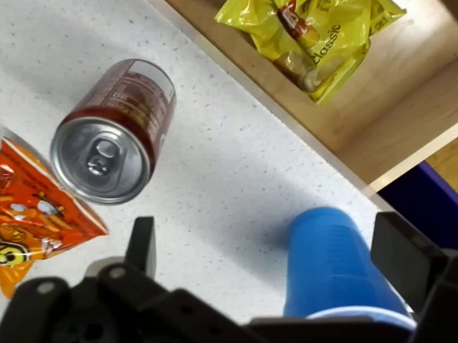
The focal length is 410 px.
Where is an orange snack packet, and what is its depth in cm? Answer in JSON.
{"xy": [23, 222], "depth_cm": 31.6}
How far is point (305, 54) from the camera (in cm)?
37.3
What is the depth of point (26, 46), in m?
0.291
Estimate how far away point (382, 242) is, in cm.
15.3
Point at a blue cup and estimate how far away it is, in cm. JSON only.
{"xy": [328, 267], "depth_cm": 27.6}
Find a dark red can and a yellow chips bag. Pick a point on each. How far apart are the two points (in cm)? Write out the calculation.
Dark red can: at (115, 130), depth: about 20.5 cm
Yellow chips bag: at (317, 34), depth: about 35.7 cm
Offset across the image: about 18.4 cm
Depth offset = 35.7 - 20.5 = 15.2 cm
Straight-line distance = sqrt(offset across the image^2 + depth offset^2) = sqrt(18.4^2 + 15.2^2) = 23.9 cm
